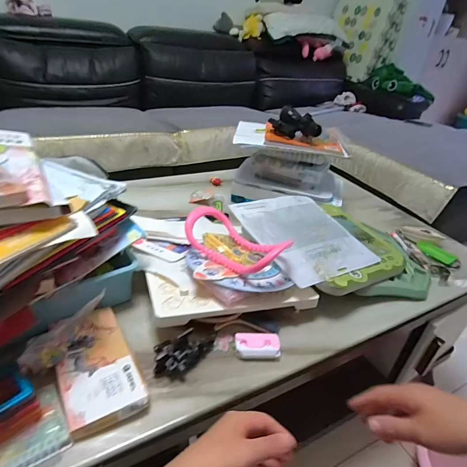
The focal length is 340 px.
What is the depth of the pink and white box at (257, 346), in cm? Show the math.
Endpoints: (234, 345), (280, 345)
Real size: about 7.2 cm
Size in the image = 280 - 234 = 46 px
Distance = focal length * real size / size in the image = 340 * 7.2 / 46 = 53.2 cm
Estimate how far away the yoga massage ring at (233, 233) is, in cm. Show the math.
Endpoints: (185, 221), (273, 260)
Real size: about 17.2 cm
Size in the image = sqrt((273 - 185)^2 + (260 - 221)^2) = 96 px
Distance = focal length * real size / size in the image = 340 * 17.2 / 96 = 60.9 cm
